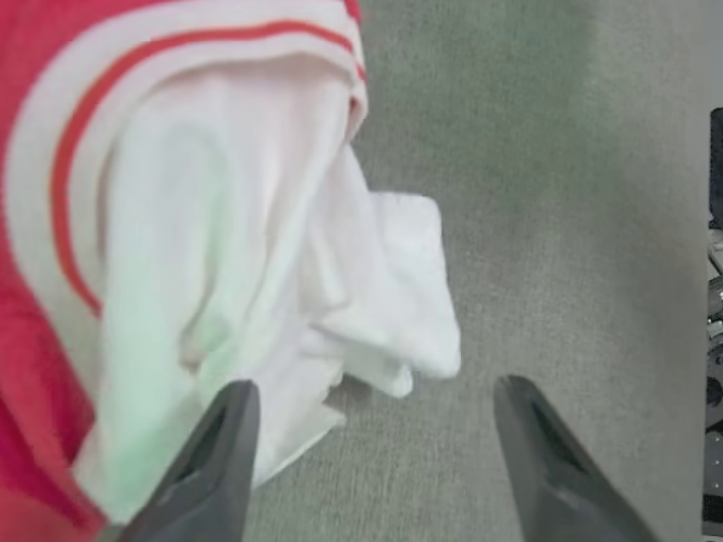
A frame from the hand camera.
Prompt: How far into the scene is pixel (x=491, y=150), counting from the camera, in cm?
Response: 25

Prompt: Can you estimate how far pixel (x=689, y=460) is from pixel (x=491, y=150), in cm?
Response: 16

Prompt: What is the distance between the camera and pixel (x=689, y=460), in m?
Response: 0.25

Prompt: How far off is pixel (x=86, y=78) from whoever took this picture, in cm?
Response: 10

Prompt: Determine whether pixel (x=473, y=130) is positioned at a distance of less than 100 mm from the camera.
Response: No

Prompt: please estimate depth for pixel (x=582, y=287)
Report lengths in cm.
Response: 25

